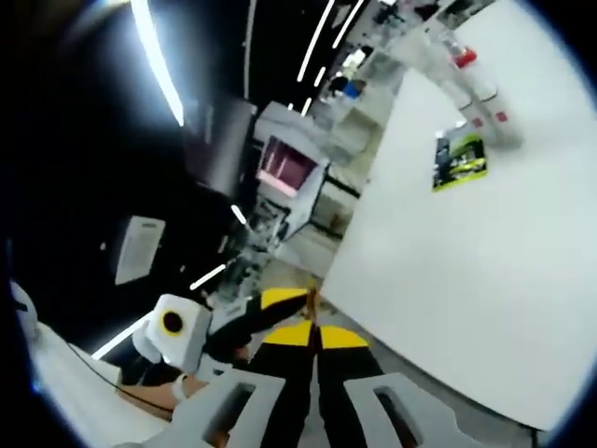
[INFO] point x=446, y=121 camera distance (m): 0.304
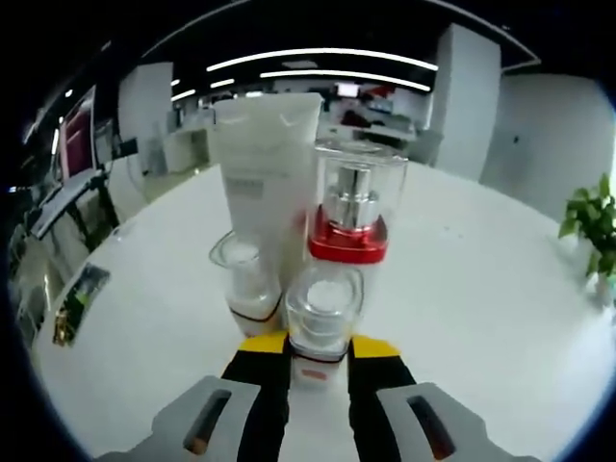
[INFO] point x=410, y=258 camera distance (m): 0.276
